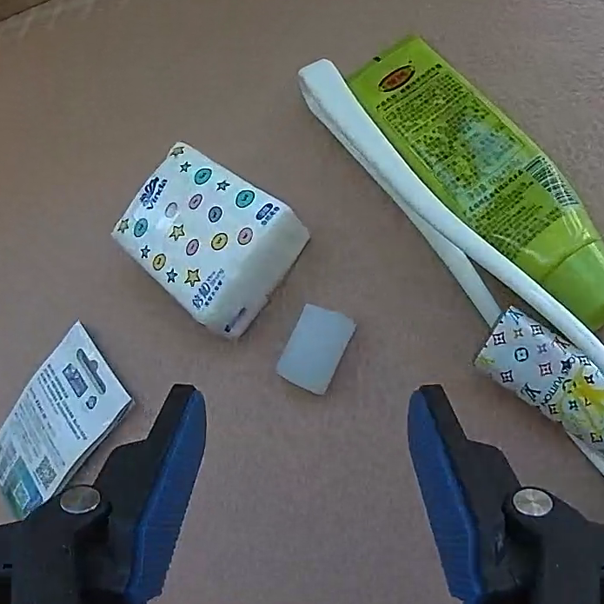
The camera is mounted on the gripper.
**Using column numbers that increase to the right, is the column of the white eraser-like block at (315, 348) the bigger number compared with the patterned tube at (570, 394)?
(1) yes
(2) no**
2

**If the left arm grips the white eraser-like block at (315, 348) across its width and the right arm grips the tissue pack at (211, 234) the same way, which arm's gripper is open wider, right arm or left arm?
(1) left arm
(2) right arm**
2

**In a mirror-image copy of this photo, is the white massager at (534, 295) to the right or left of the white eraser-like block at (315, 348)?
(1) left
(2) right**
1

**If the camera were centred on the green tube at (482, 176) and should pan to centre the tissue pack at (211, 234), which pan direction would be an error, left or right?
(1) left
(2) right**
2

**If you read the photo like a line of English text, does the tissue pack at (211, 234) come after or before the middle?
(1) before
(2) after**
1

